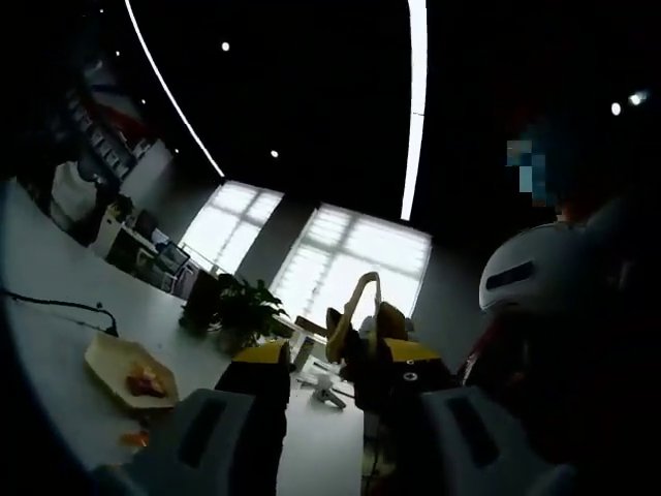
* **distance from camera to point (265, 220):** 3.20 m
* **depth reading for point (220, 217):** 3.41 m
* **camera depth of point (185, 255):** 2.31 m
* **point (272, 192) z-depth:** 3.46 m
* **depth to point (358, 236):** 2.86 m
* **point (272, 351) z distance from camera:** 0.10 m
* **point (366, 267) z distance from camera:** 2.65 m
